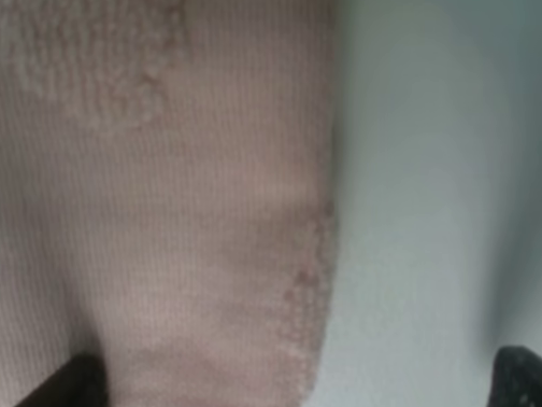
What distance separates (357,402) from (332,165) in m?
0.05

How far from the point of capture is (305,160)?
0.11 m

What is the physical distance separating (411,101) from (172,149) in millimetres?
40

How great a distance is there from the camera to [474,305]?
0.12 metres

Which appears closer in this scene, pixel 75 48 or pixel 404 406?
pixel 75 48

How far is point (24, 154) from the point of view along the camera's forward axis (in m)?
0.10

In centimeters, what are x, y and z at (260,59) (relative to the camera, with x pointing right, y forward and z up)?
(-0.2, 10.0, 2.2)

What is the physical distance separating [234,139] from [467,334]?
0.194 ft

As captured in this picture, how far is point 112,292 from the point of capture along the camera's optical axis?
0.11 m

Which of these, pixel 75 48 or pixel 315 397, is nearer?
pixel 75 48

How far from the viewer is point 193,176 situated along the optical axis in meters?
0.11

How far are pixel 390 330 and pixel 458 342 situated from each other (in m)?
0.01

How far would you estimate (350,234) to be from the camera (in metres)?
0.12

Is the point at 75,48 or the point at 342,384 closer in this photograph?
the point at 75,48

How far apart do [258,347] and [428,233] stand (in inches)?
1.44

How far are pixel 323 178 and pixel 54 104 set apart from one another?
0.144 ft

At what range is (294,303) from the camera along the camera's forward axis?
11.5 cm

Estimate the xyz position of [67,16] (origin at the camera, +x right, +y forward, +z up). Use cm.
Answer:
(-3.0, 9.7, 2.7)

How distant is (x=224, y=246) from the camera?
0.11 metres

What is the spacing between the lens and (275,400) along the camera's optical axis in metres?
0.12

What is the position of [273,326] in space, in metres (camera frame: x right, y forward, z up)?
(0.000, 0.116, -0.022)
